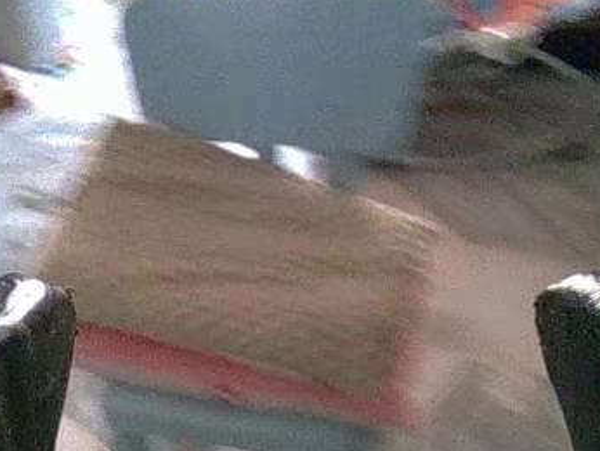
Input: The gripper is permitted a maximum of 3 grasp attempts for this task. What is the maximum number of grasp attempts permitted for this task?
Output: The maximum number of grasp attempts permitted is 3.
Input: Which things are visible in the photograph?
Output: Two dark gripper fingers, a brown rectangular surface with a red edge, a large grey-blue object, and a floor-like brownish area.
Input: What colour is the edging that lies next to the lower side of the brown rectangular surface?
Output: The edging next to the lower side of the brown surface is red.
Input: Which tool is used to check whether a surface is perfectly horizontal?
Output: A spirit level.
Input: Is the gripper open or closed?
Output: The gripper is open.
Input: Given 49 cm, is the point at 222,241 nearer the camera than that?
Output: no
